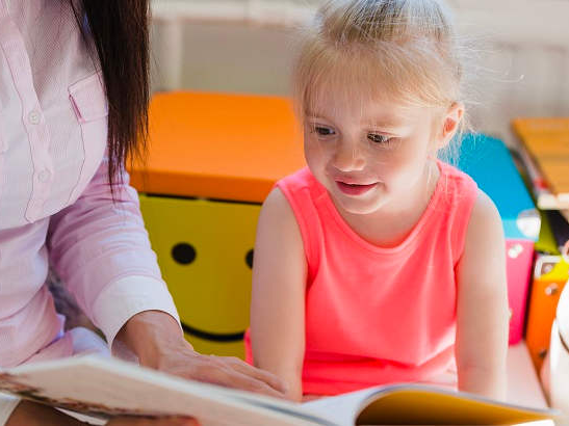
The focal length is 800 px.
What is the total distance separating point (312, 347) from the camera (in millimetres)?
1049

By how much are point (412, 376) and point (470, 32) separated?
436 mm

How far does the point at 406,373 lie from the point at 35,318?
1.52 ft

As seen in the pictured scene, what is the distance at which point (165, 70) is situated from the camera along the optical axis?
1682 millimetres

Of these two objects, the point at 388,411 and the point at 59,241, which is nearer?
the point at 388,411

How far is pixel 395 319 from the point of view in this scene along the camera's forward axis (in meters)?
1.02

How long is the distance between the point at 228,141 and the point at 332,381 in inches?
20.0

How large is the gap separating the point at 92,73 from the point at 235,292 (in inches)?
21.2

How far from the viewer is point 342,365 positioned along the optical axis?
1.04m

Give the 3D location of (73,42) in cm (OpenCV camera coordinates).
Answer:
(-22, -18, 83)

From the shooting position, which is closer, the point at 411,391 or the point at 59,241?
the point at 411,391

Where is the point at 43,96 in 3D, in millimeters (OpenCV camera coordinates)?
(-243, -118, 803)

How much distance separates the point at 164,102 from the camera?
5.09 ft

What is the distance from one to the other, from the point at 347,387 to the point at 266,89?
2.83 feet

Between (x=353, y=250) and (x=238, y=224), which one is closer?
(x=353, y=250)

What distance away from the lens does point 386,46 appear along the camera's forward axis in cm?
86

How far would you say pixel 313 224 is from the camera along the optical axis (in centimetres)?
97

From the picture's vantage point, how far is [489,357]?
38.7 inches

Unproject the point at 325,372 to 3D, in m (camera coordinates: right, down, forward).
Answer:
(0.05, 0.20, 1.03)

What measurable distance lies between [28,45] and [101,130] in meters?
0.12

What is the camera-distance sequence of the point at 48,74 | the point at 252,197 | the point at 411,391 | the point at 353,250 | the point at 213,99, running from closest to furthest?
the point at 411,391
the point at 48,74
the point at 353,250
the point at 252,197
the point at 213,99

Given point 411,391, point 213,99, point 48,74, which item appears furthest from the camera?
point 213,99

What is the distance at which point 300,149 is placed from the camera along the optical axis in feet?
4.43
